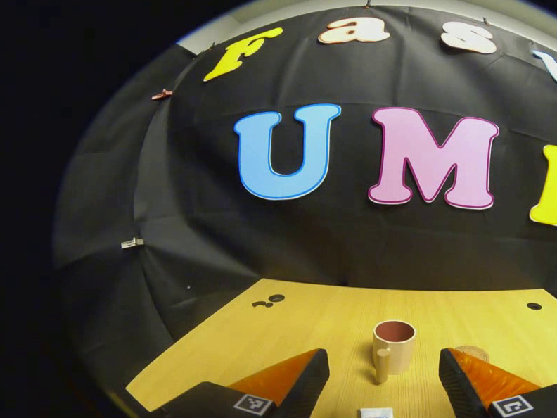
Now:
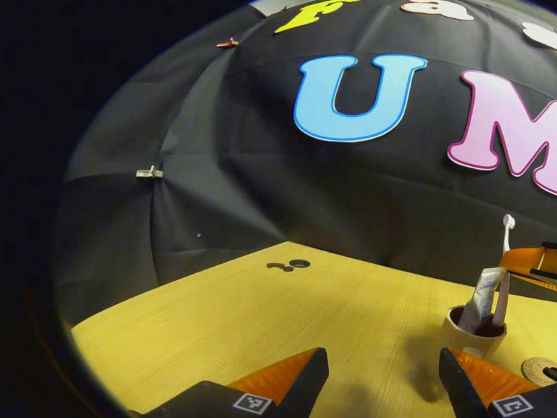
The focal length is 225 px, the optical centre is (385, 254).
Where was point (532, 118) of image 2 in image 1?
[439, 144]
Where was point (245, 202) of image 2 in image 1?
[220, 253]
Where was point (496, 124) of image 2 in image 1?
[406, 159]
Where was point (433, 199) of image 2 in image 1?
[365, 232]
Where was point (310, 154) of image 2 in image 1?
[262, 208]
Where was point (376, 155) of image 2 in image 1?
[313, 205]
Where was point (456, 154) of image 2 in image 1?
[375, 195]
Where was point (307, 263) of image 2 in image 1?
[282, 296]
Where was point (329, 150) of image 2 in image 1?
[276, 204]
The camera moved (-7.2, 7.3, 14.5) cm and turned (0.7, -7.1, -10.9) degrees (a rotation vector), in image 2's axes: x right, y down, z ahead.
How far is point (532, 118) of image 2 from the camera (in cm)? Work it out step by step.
Match in image 1: (439, 144)
Lens distortion: too large to triangulate
Estimated depth: about 33.1 cm
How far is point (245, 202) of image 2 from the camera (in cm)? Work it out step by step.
Match in image 1: (220, 253)
Lens distortion: too large to triangulate
Estimated depth: about 52.7 cm
